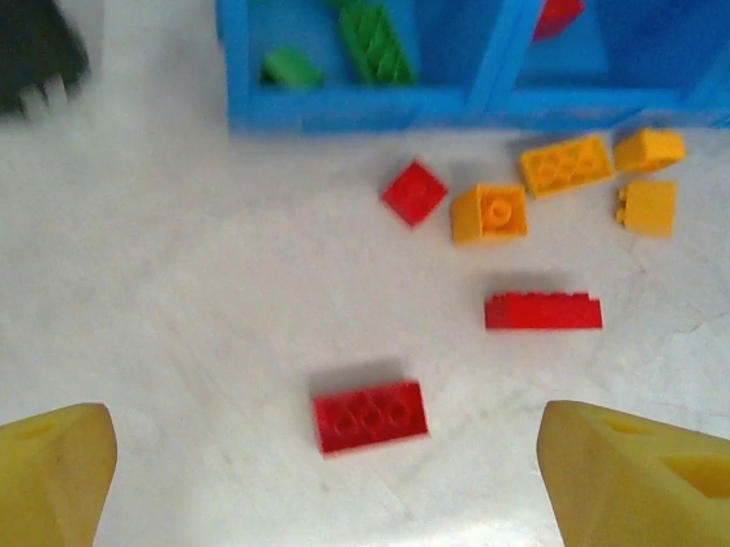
| the flat red lego at [368, 417] overall length | 2.5 in |
